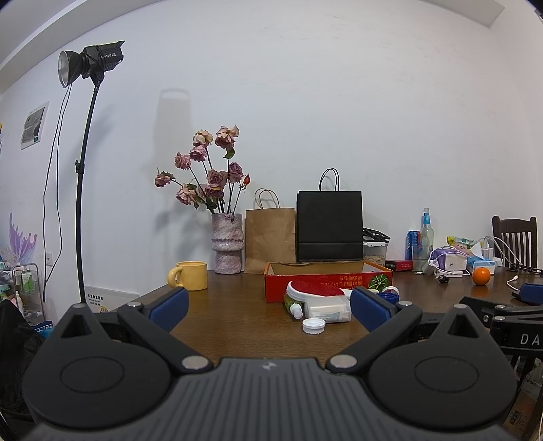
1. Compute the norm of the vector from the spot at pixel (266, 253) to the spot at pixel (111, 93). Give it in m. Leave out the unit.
1.327
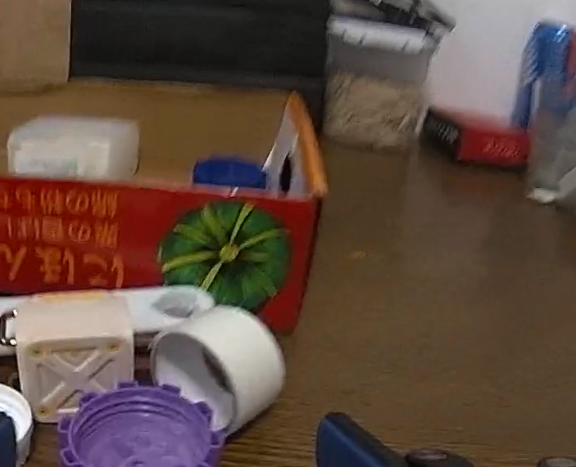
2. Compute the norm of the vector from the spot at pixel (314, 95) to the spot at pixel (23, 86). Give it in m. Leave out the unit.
0.272
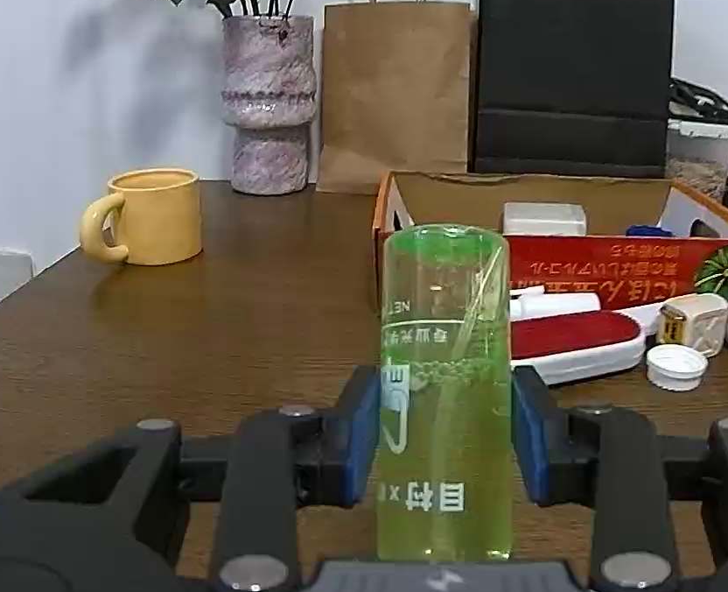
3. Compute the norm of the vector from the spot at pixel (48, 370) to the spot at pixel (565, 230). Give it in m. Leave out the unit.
0.489
